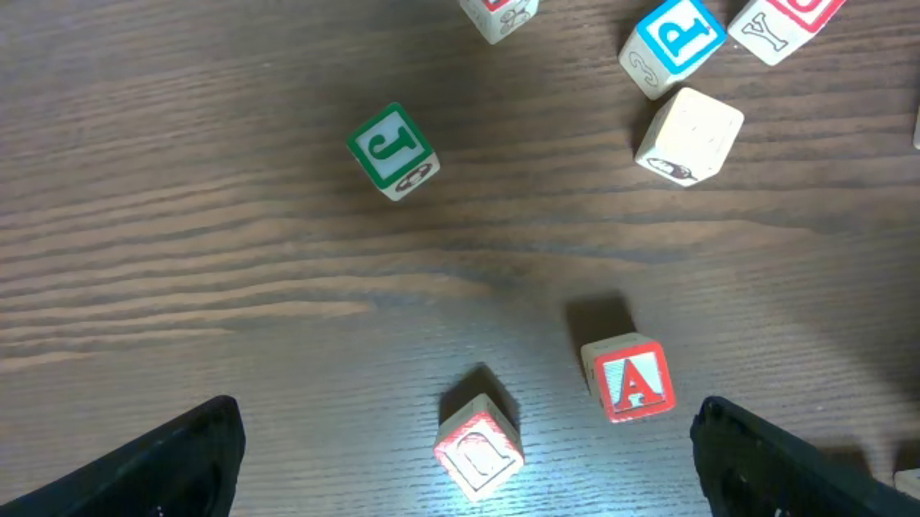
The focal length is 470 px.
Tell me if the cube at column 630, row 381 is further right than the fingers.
yes

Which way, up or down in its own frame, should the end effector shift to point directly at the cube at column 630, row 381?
down

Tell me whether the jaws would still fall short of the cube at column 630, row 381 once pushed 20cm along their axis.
no

